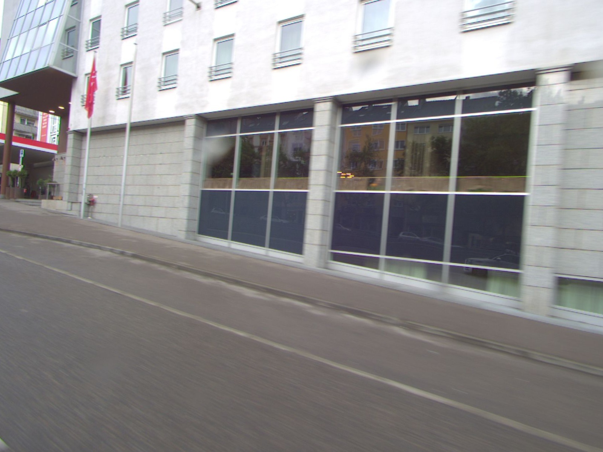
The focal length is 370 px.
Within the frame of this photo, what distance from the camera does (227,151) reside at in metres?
18.2

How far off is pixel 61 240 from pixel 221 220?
534 centimetres

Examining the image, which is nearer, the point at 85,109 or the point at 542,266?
the point at 542,266

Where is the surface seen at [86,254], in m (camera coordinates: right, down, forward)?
(-5.99, 0.76, 10.67)

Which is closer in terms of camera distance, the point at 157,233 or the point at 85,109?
the point at 157,233

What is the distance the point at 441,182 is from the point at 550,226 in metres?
3.00

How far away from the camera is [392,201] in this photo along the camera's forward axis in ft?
36.8

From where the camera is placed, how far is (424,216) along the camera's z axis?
34.9 ft

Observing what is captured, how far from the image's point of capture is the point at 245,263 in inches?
437

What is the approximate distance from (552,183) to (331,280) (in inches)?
227

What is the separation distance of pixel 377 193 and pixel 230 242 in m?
6.31

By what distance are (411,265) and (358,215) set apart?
2.23 m

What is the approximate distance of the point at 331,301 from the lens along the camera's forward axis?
7434mm

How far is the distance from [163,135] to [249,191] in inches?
231

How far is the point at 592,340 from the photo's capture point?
21.2ft

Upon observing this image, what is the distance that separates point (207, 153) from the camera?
16201 millimetres

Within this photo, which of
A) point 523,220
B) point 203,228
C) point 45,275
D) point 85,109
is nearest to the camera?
point 45,275

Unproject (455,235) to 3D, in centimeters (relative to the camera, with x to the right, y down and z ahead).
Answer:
(427, 25, 1012)

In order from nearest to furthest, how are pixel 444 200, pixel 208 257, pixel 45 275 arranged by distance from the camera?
pixel 45 275
pixel 444 200
pixel 208 257

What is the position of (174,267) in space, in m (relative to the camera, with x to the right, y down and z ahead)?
(-3.32, 1.06, 9.90)

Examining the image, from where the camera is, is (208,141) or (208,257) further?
(208,141)

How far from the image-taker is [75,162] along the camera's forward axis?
69.1 ft

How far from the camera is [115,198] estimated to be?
63.0 ft
